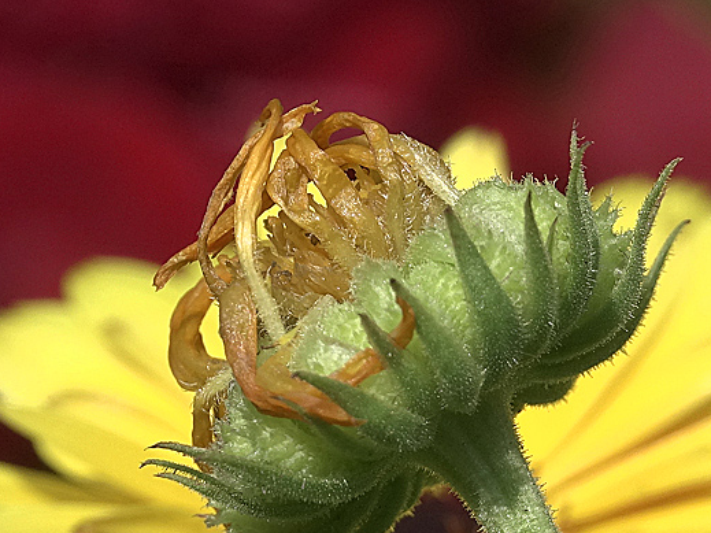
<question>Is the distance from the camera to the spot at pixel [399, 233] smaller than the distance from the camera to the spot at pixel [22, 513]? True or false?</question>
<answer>true</answer>
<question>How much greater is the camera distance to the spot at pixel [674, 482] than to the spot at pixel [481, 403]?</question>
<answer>3.7 cm</answer>
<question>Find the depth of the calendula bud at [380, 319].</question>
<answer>16.5 cm</answer>
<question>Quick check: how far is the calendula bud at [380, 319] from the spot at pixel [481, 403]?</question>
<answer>0.8 cm</answer>
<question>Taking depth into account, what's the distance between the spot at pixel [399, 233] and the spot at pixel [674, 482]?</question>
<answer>4.4 cm</answer>
